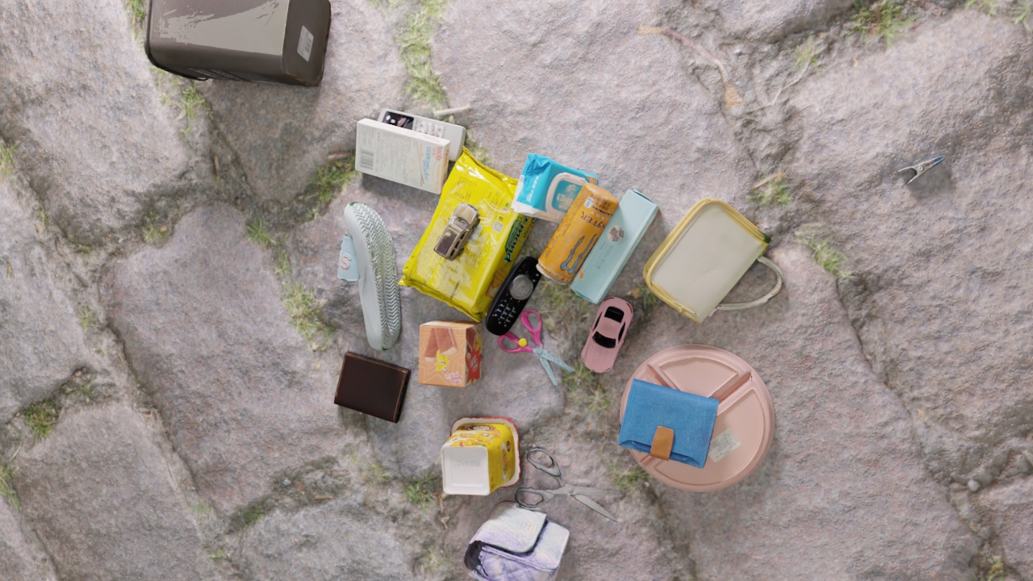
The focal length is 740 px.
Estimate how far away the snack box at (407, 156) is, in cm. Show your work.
Edge pixels: (356, 142), (447, 167)
Actual size across the view ~ 15.2 cm
Apparent size = sqrt((447 - 356)**2 + (167 - 142)**2) = 94 px
Distance from the camera = focal length * actual size / apparent size = 740 * 15.2 / 94 = 119.7 cm
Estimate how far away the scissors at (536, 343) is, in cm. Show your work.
Edge pixels: (520, 316), (574, 371)
Actual size across the view ~ 12.4 cm
Apparent size = sqrt((574 - 520)**2 + (371 - 316)**2) = 77 px
Distance from the camera = focal length * actual size / apparent size = 740 * 12.4 / 77 = 119.2 cm
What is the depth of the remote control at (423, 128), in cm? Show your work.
Edge pixels: (382, 109), (461, 153)
Actual size across the view ~ 14.7 cm
Apparent size = sqrt((461 - 382)**2 + (153 - 109)**2) = 90 px
Distance from the camera = focal length * actual size / apparent size = 740 * 14.7 / 90 = 120.9 cm
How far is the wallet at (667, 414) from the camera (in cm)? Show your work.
Edge pixels: (623, 412), (712, 435)
Actual size across the view ~ 13.6 cm
Apparent size = sqrt((712 - 623)**2 + (435 - 412)**2) = 92 px
Distance from the camera = focal length * actual size / apparent size = 740 * 13.6 / 92 = 109.4 cm
